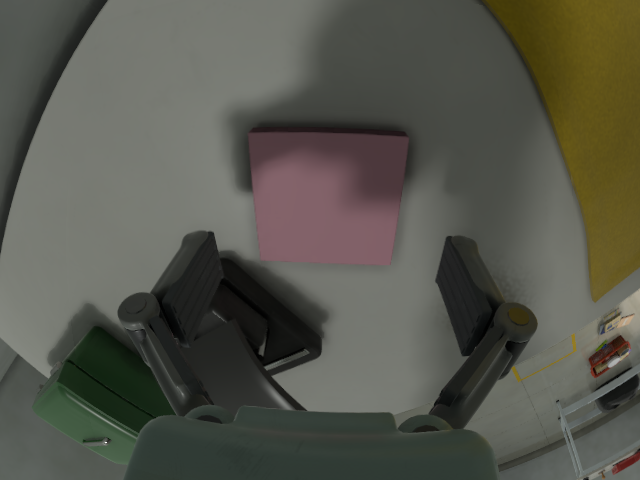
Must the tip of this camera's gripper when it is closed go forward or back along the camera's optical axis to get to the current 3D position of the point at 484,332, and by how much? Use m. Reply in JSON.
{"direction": "back", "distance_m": 0.035}

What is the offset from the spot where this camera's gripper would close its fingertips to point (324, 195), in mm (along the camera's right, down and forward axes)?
(-2, -29, 25)

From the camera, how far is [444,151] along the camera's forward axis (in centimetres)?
15.4

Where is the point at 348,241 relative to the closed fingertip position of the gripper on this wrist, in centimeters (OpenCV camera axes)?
(1.2, -0.6, 4.0)

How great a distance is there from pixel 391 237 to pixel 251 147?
8.7 centimetres

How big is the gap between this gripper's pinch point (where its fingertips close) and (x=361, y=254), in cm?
4.9

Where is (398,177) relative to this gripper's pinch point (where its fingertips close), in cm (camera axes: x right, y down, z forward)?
(3.5, -3.7, 1.7)

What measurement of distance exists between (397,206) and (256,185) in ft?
0.239

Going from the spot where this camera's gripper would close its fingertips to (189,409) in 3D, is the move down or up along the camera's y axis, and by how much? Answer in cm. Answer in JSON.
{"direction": "down", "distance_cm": 3.8}

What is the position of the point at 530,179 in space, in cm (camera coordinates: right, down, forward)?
(12.2, -3.5, 15.8)

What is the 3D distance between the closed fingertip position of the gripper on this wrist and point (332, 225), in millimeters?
38

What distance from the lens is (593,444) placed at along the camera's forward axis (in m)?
2.251

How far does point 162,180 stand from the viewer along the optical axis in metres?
0.171

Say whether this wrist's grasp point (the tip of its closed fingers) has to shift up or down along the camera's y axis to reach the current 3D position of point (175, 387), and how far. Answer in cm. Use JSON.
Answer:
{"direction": "down", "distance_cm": 3.3}

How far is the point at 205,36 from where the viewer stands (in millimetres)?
126

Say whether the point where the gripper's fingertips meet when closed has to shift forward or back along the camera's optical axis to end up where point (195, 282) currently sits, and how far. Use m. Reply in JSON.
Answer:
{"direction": "back", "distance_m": 0.021}

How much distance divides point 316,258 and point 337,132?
0.240 feet

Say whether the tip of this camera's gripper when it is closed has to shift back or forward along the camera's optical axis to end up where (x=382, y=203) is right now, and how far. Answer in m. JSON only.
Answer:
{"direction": "forward", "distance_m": 0.026}

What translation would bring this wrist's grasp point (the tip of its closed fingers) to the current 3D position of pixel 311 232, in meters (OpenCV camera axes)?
(-0.008, -0.011, 0.038)

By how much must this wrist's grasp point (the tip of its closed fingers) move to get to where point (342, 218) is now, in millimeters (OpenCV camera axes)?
(8, -18, 32)
